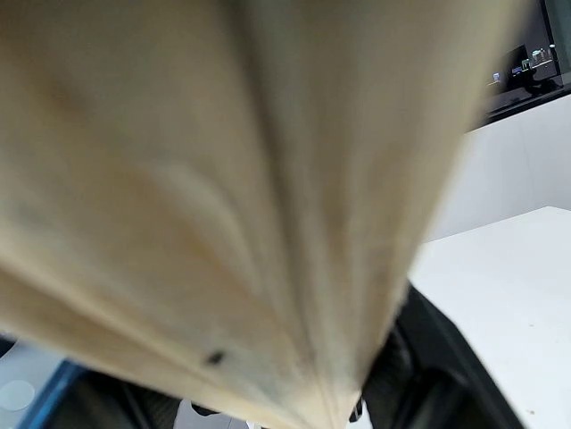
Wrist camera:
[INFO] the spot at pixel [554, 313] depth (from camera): 42.5cm
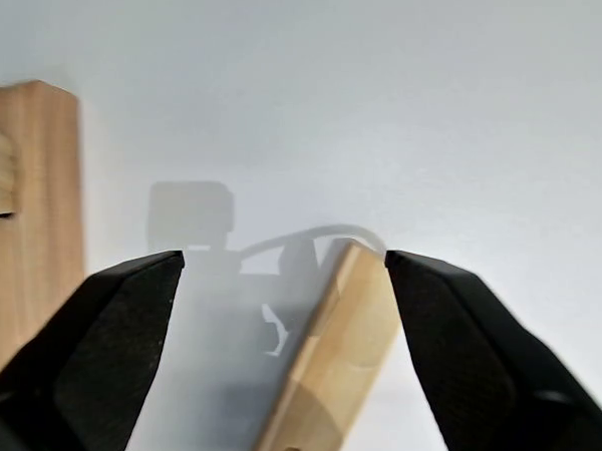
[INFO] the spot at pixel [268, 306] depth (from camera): 16.4cm
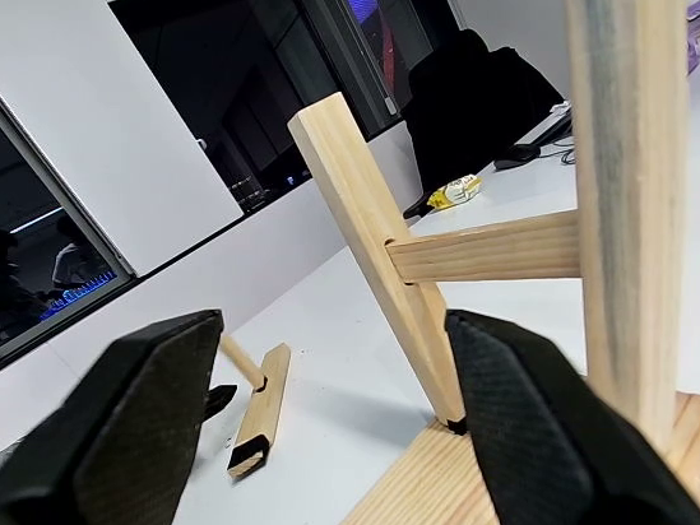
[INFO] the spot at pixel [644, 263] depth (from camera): 12.6cm
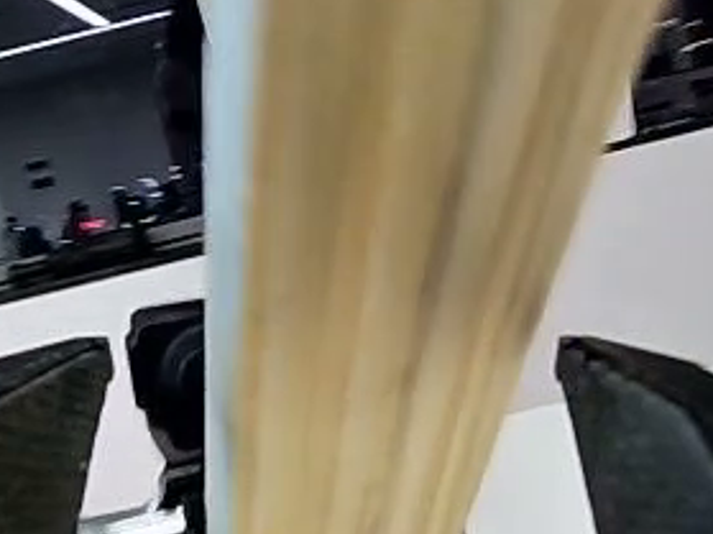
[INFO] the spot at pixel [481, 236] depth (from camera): 8.6cm
